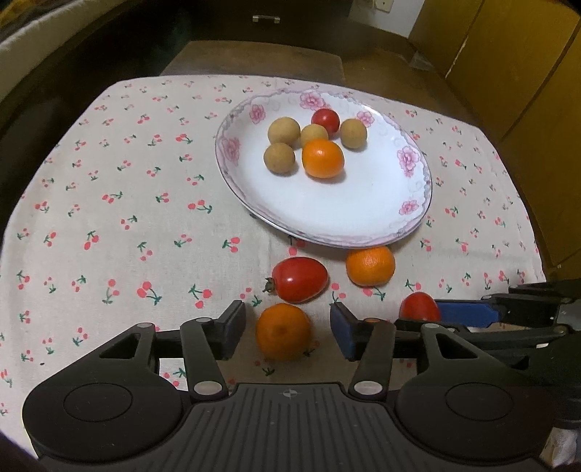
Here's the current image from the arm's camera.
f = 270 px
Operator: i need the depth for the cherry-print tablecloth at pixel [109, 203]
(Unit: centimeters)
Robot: Somewhere near 19 centimeters.
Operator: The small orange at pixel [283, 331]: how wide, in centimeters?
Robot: My estimate is 3 centimeters.
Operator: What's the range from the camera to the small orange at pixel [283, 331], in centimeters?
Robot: Looks like 15 centimeters.
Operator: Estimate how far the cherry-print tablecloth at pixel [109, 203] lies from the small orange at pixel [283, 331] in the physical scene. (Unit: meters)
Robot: My estimate is 0.17 meters.
